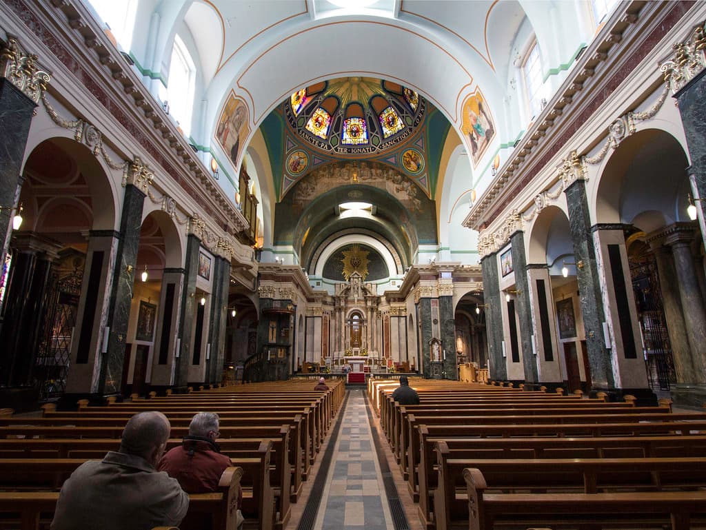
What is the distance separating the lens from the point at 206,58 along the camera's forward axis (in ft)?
39.2

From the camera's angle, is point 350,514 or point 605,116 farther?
point 605,116

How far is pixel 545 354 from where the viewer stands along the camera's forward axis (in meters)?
10.2

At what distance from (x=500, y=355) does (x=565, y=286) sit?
546cm

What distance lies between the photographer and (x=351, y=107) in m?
22.6

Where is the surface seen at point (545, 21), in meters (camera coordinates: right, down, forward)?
(4.38, -5.55, 9.12)

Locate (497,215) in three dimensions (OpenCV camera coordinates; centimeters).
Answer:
(473, -163, 1309)

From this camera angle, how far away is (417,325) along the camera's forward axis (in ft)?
76.7

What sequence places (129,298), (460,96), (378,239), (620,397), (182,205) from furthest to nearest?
1. (378,239)
2. (460,96)
3. (182,205)
4. (129,298)
5. (620,397)

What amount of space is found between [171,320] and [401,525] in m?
9.02

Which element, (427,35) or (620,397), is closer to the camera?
(620,397)

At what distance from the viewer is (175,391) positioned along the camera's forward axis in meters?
10.3

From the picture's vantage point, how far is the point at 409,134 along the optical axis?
22203mm

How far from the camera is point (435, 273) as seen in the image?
72.2 feet

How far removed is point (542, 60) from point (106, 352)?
11469 millimetres

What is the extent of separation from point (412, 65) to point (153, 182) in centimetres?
1010

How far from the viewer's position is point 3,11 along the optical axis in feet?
17.0

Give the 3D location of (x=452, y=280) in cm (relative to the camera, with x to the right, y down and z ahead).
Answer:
(546, 87, 2191)

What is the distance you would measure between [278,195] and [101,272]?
15688 millimetres

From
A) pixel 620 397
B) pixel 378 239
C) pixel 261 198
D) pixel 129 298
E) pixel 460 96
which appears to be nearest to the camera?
pixel 620 397

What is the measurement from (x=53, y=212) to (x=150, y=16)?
17.4 feet

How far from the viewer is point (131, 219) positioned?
328 inches

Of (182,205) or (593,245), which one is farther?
(182,205)
